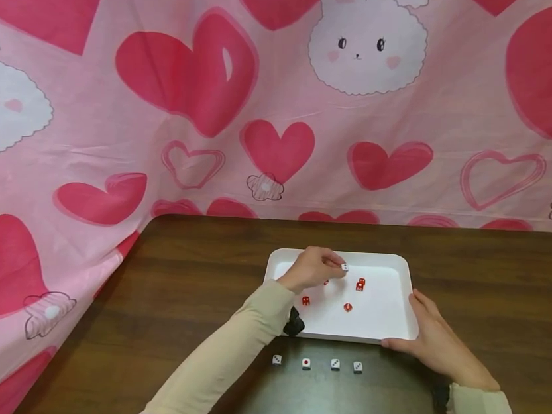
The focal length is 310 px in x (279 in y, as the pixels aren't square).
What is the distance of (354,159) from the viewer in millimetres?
573

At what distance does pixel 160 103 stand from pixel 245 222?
36.9cm

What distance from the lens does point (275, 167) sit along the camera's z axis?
24.77 inches

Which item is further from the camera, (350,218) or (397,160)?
(350,218)

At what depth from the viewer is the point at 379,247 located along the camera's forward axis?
2.082 ft

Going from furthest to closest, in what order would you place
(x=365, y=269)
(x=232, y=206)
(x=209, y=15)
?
(x=232, y=206)
(x=365, y=269)
(x=209, y=15)

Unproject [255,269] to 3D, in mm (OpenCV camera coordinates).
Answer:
(-41, 144, 642)

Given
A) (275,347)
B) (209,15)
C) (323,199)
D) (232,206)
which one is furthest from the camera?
(232,206)

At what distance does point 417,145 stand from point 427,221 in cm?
22.3

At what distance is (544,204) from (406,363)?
45.2 centimetres

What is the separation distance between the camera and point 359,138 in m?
0.535

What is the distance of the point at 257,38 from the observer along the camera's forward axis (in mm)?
446

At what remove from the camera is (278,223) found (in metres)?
0.747

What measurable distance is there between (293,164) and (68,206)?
16.09 inches

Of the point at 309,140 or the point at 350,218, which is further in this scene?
the point at 350,218

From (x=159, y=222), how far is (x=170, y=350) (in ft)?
1.242

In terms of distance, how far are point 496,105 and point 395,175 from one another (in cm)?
20.1

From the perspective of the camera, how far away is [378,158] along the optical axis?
56.4 cm

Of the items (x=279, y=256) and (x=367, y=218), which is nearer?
(x=279, y=256)

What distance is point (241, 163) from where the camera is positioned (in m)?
0.653

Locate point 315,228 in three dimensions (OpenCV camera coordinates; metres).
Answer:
(0.093, 0.057, 0.717)

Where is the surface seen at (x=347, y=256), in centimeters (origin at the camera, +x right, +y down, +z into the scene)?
(14.5, 11.1, 61.3)

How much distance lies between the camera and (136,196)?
2.052 feet
